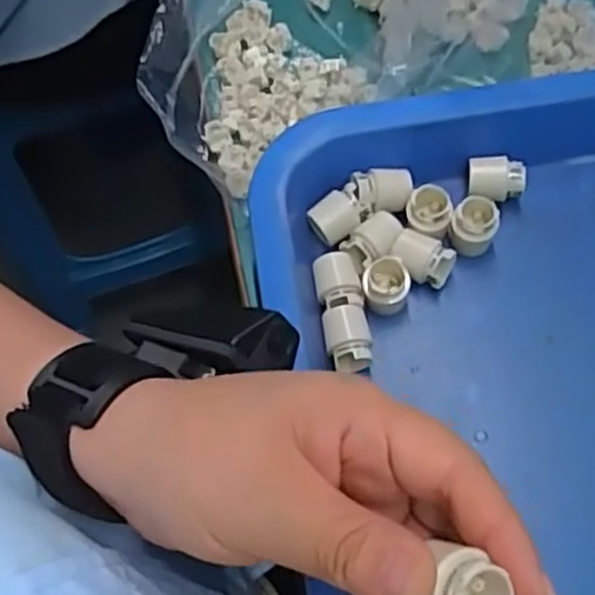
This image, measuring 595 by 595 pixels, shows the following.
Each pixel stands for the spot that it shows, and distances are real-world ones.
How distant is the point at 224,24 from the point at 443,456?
29.8 centimetres

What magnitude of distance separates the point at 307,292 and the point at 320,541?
0.590ft

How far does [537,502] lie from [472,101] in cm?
19.0

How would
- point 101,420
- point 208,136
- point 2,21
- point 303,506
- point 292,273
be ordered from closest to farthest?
point 303,506 → point 101,420 → point 292,273 → point 208,136 → point 2,21

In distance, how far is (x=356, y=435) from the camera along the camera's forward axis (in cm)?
20.2

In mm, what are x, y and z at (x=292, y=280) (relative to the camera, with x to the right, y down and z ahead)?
(-2, -7, 356)

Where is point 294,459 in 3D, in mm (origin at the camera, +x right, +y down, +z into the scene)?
(-1, 44, 201)

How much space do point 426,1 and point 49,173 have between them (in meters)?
0.715

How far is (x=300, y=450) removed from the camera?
202 mm

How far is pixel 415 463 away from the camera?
0.197 m

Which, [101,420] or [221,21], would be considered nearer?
[101,420]

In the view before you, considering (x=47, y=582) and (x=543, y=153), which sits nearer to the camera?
(x=47, y=582)

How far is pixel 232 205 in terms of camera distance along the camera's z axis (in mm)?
383

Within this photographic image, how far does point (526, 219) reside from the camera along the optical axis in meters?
0.371

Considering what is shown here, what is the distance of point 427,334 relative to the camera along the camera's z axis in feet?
1.158

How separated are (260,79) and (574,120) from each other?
6.30 inches

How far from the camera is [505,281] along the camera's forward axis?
36.0 cm

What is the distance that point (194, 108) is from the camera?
40.4 cm

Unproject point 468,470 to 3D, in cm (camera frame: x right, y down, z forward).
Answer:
(4.5, 4.6, 19.2)

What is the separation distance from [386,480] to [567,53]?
29.1 centimetres

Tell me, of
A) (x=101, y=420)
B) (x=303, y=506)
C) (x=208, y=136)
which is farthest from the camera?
(x=208, y=136)

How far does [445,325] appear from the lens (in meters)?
0.354

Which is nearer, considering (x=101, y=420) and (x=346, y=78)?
(x=101, y=420)
